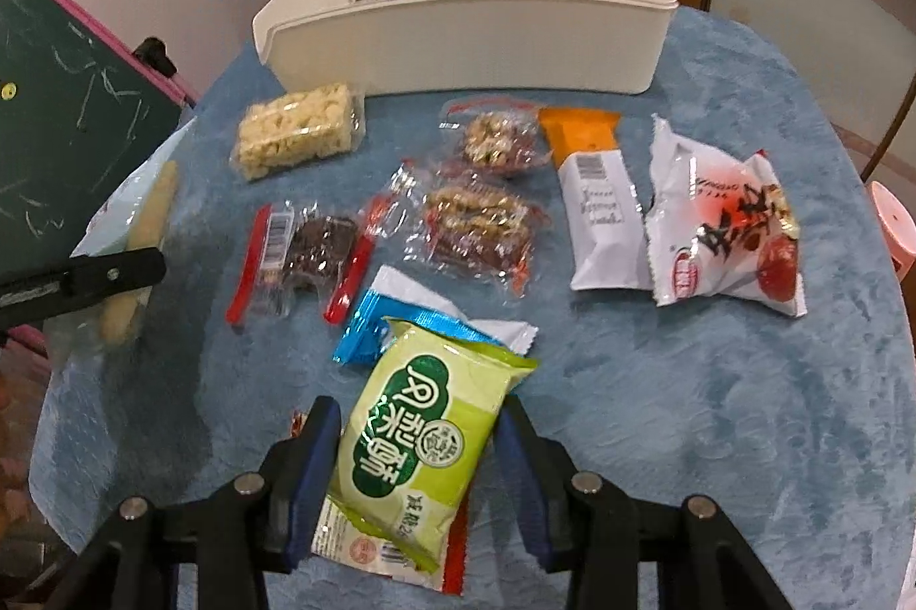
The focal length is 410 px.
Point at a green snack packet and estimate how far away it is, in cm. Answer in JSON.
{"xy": [416, 433], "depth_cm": 10.8}
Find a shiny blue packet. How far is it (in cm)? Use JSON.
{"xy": [365, 341], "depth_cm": 18.5}
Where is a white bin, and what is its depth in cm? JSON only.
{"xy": [482, 6], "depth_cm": 20.3}
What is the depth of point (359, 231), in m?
0.217
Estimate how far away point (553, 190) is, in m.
0.216
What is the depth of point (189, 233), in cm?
26.4
